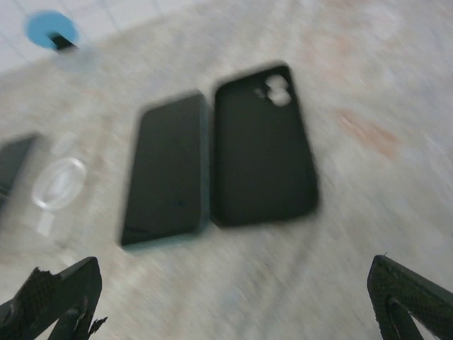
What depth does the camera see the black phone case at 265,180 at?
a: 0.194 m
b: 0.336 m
a
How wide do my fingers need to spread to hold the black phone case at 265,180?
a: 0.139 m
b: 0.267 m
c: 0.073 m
c
